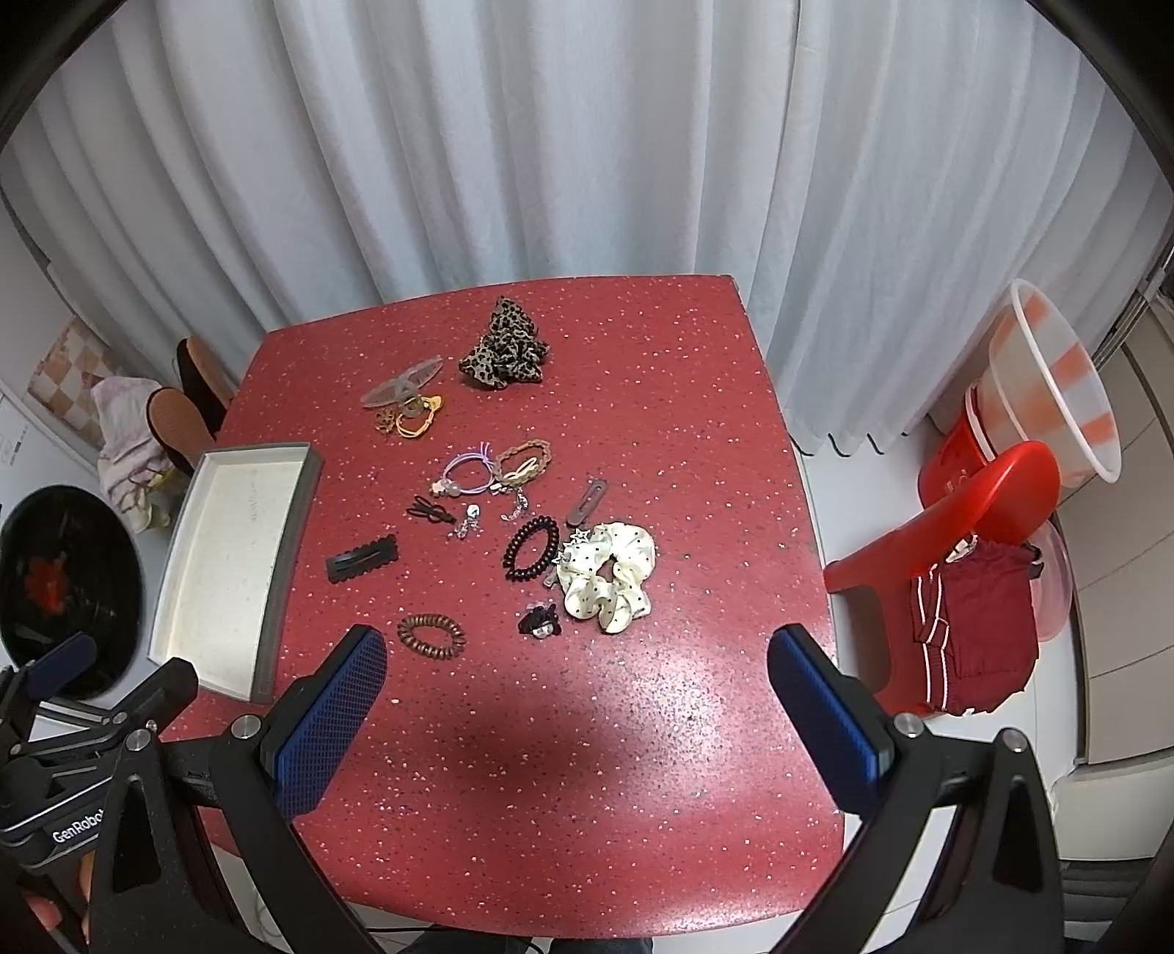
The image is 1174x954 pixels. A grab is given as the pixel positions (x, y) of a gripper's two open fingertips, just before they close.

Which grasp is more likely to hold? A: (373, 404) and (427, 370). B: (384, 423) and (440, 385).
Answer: B

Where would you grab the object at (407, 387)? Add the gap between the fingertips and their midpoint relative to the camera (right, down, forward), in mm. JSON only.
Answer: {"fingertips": [[379, 418], [443, 376]], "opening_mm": 86, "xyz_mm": [-184, -117, 477]}

